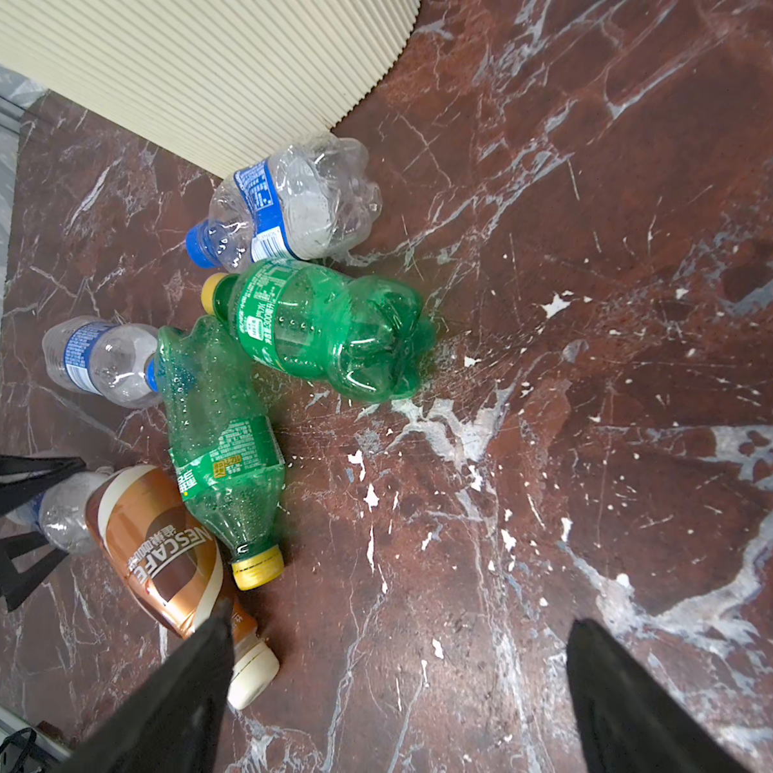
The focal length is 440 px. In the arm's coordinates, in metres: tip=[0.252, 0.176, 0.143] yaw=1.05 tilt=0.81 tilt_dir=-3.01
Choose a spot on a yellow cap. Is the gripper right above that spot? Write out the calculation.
Yellow cap: pixel (257, 570)
Spot straight below the gripper: (540, 540)
Offset right in the picture ≈ -0.162 m
Offset up in the picture ≈ -0.026 m
Picture right, in the arm's axes = (cos(yaw), sin(yaw)) = (cos(1.05), sin(1.05)) = (0.498, 0.867)
Picture up, in the arm's axes = (-sin(yaw), cos(yaw)) = (-0.867, 0.498)
Move = offset right · picture right + offset up · picture up = -0.162 · (0.498, 0.867) + (-0.026) · (-0.867, 0.498) = (-0.058, -0.153) m
Target = tip + move = (0.252, 0.176) + (-0.058, -0.153) = (0.194, 0.023) m
Distance to move = √((-0.058)² + (-0.153)²) = 0.164 m
Lined up (within 0.02 m)? 0.164 ≥ 0.02, so no
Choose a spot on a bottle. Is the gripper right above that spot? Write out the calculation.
Bottle: pixel (300, 205)
Spot straight below the gripper: (540, 540)
Offset right in the picture ≈ -0.114 m
Offset up in the picture ≈ 0.171 m
Picture right, in the arm's axes = (cos(yaw), sin(yaw)) = (cos(1.05), sin(1.05)) = (0.498, 0.867)
Picture up, in the arm's axes = (-sin(yaw), cos(yaw)) = (-0.867, 0.498)
Move = offset right · picture right + offset up · picture up = -0.114 · (0.498, 0.867) + 0.171 · (-0.867, 0.498) = (-0.205, -0.014) m
Target = tip + move = (0.252, 0.176) + (-0.205, -0.014) = (0.047, 0.162) m
Distance to move = √((-0.205)² + (-0.014)²) = 0.205 m
Lined up (within 0.02 m)? 0.205 ≥ 0.02, so no
